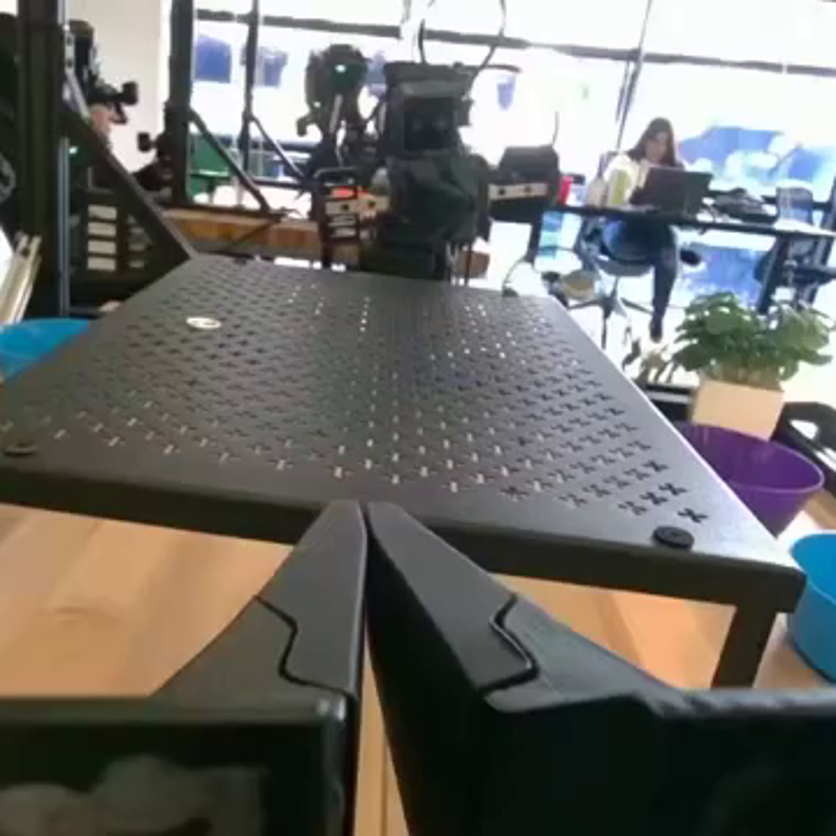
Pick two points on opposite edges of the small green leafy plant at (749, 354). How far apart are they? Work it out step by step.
True span ≈ 5.8 cm
Opposite edges: (745, 383), (756, 314)
Span in the image = √((756 - 745)² + (383 - 314)²) = 70 px
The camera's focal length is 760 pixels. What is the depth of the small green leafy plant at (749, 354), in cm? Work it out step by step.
Depth = focal length × true span / span in the image = 760 × 5.8 / 70 = 63.0 cm
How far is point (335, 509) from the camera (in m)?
0.104
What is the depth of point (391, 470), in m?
0.210
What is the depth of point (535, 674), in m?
0.060
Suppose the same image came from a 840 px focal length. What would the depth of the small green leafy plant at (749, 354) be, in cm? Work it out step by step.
Depth = focal length × true span / span in the image = 840 × 5.8 / 70 = 69.6 cm
